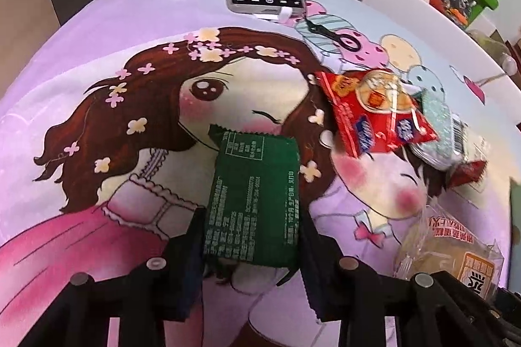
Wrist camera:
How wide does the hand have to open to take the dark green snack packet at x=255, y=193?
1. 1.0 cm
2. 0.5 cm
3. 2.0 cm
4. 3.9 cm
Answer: 4.
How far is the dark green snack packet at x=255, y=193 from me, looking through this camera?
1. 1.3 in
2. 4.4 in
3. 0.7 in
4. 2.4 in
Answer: 2.
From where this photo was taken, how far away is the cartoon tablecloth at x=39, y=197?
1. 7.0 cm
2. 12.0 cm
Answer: 2.
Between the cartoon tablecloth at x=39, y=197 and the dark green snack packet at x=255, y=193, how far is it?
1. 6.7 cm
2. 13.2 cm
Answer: 2.
